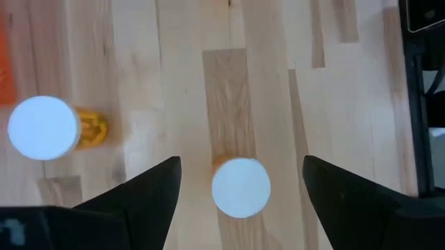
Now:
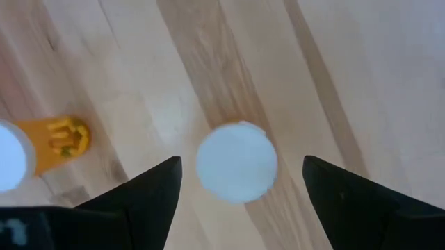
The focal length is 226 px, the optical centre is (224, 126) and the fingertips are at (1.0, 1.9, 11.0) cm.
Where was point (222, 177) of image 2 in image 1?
[229, 194]
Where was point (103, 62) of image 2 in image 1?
[144, 79]
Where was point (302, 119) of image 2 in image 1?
[281, 168]
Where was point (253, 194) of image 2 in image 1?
[248, 212]
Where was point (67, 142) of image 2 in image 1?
[86, 132]
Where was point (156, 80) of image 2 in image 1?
[181, 106]
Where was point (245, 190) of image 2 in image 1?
[244, 209]
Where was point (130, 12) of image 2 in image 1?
[179, 50]
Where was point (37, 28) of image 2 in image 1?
[98, 33]
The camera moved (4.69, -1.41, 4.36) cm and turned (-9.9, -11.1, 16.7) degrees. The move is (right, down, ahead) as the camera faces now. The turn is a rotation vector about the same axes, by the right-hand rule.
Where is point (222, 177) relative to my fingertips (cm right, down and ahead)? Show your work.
Same point in image 1: (229, 194)
Lens distortion: small
With the camera's turn undone = (229, 194) rotated by (9.9, 11.1, -16.7) degrees = (286, 144)
Parallax in x = 286 - 222 = 64 px
Pixels from centre = 286 - 224 = 62 px
Depth = (focal length * move right - pixels from centre * move ahead) / parallax = (226 * 4.69 - 62 * 4.36) / 64 = (1059.94 - 270.32) / 64 = 789.62 / 64 = 12.3 cm
Right of the camera = (x - centre x) * depth / focal length = (222 - 224) * 12.3 / 226 = -0.1 cm
Down from the camera = (y - centre y) * depth / focal length = (177 - 126) * 12.3 / 226 = 2.8 cm
From the fingertips = (right, down, depth) - fingertips = (-0.1, 2.8, 12.3) - (1.0, 1.9, 11.0) = (-1.1, 0.9, 1.3) cm
Between the fingers? maybe
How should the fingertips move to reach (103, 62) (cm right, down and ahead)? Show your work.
Same point in image 1: (144, 79)
Lens distortion: small
With the camera's turn undone = (144, 79) rotated by (9.9, 11.1, -16.7) degrees = (172, 60)
Parallax in x = 172 - 103 = 69 px
Pixels from centre = 172 - 224 = -52 px
Depth = (focal length * move right - pixels from centre * move ahead) / parallax = (226 * 4.69 - (-52) * 4.36) / 69 = (1059.94 - (-226.72)) / 69 = 1286.66 / 69 = 18.6 cm
Right of the camera = (x - centre x) * depth / focal length = (103 - 224) * 18.6 / 226 = -10.0 cm
Down from the camera = (y - centre y) * depth / focal length = (62 - 126) * 18.6 / 226 = -5.3 cm
From the fingertips = (right, down, depth) - fingertips = (-10.0, -5.3, 18.6) - (1.0, 1.9, 11.0) = (-11.0, -7.2, 7.6) cm
Between the fingers? no
